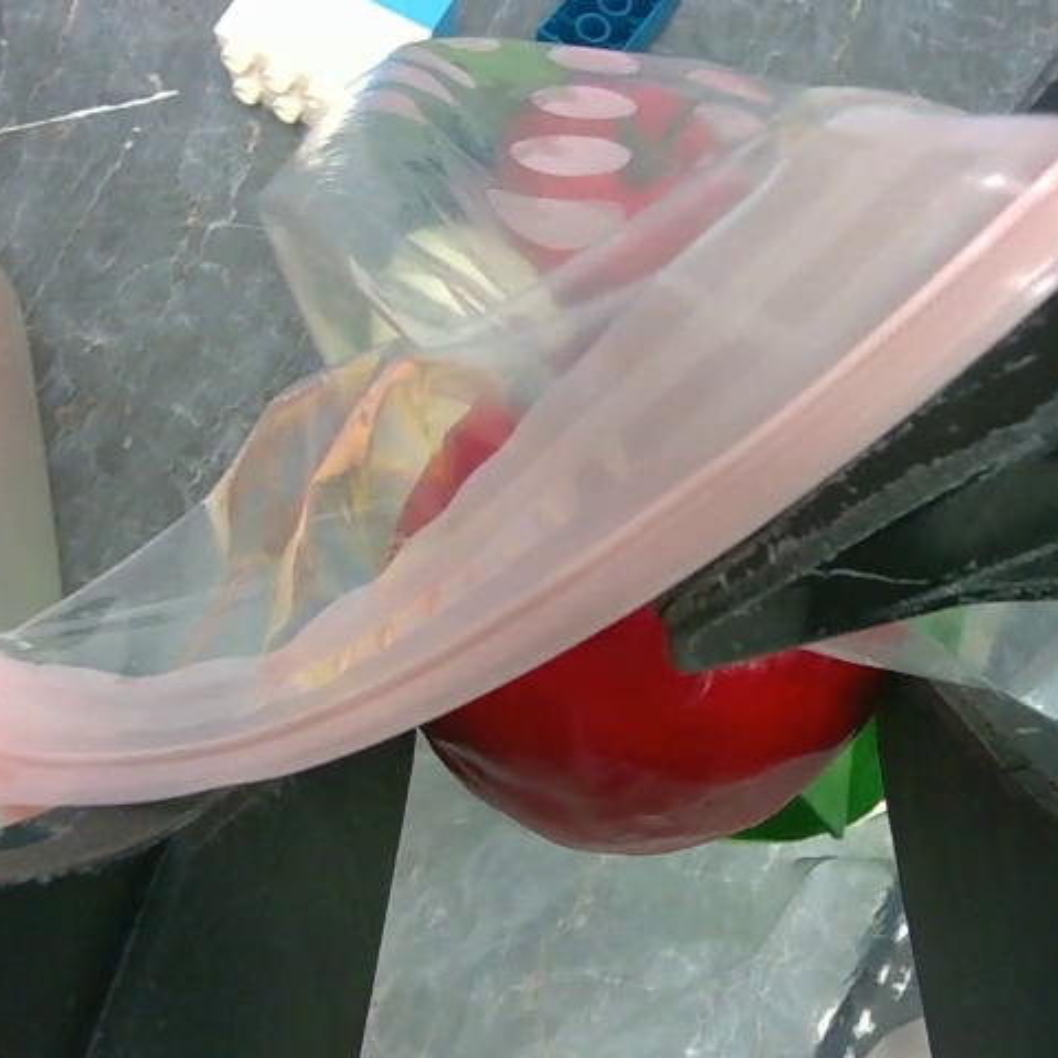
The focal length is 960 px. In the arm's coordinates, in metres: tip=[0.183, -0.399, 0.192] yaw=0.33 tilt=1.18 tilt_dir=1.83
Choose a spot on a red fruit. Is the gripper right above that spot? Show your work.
Red fruit: at (633, 754)
Going straight down, the gripper lands at: (646, 651)
Gap right in the picture ≈ -0.006 m
Gap up in the picture ≈ -0.018 m
Picture right, in the arm's axes = (cos(yaw), sin(yaw)) = (cos(0.33), sin(0.33)) = (0.946, 0.324)
Picture up, in the arm's axes = (-sin(yaw), cos(yaw)) = (-0.324, 0.946)
Move = gap right * picture right + gap up * picture up = -0.006 * (0.946, 0.324) + (-0.018) * (-0.324, 0.946) = (0.000, -0.019) m
Goal = tip + move = (0.183, -0.399) + (0.000, -0.019) = (0.183, -0.418) m
Distance to move = sqrt(0.000^2 + (-0.019)^2) = 0.019 m
Lined up (within 0.02 m)? 0.019 < 0.02, so yes
